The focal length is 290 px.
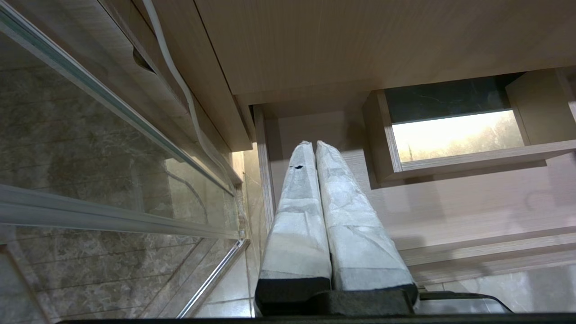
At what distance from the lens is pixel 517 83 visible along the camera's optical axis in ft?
2.406

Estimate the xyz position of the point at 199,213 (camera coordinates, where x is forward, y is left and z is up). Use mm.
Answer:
(536, 156, -79)

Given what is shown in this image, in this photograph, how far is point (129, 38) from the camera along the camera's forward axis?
28.3 cm

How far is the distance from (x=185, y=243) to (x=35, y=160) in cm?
72.8

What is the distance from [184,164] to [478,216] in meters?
0.663

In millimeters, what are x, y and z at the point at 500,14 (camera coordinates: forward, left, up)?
(379, -287, 209)

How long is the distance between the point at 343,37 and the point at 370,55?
0.072 m

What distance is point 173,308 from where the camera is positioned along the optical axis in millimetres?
827

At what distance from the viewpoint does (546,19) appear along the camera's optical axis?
0.401 m

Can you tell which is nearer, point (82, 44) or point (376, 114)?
point (82, 44)

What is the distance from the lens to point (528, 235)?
64.3cm

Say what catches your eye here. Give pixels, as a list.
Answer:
- glass panel (90, 157)

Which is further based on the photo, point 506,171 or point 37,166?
point 506,171

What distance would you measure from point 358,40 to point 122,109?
0.313 metres

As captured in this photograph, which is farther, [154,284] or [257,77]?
[154,284]

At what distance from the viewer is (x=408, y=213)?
682 millimetres

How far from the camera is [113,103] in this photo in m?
0.308

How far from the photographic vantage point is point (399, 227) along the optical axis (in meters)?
0.674
